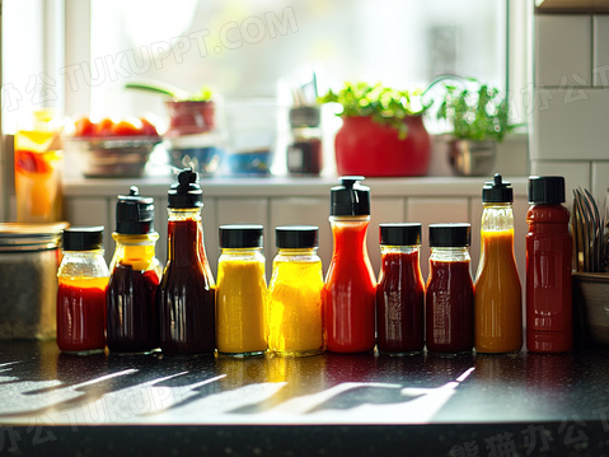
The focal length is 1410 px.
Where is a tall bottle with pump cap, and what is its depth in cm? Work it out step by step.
Location: (186, 275)
Opposite edges: (186, 169), (187, 354)
Apparent span = √((187 - 186)² + (354 - 169)²) = 185 px
Real span ≈ 20.3 cm
Distance from the camera = focal length · real span / apparent span = 1410 · 20.3 / 185 = 154.7 cm
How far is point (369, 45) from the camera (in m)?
1.94
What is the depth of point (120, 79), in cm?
195.5
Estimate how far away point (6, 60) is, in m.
1.76
